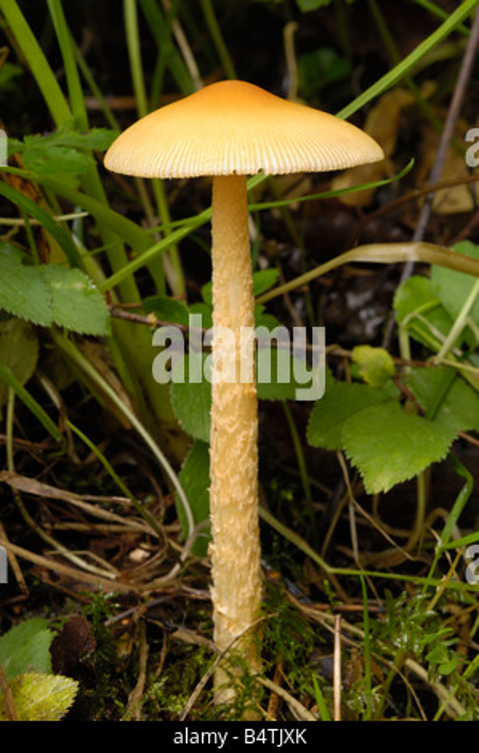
Question: how far away is the twig located at <337, 668> from the camera in this shot
Answer: 0.281 meters

Question: How far into the scene is the mushroom base, counting from the camera?
Answer: 0.295 meters

Question: Range to the serrated green leaf located at <393, 446>?
Answer: 0.311 meters

Question: depth of the mushroom
Answer: 0.245 meters

Question: What's the range from the camera to the orange mushroom cap?
Answer: 0.248 meters

Question: What distance is point <189, 414> from the camera at?
Answer: 0.325 meters

Question: Tell me the distance from the camera to point <433, 295>.
Answer: 0.361 meters

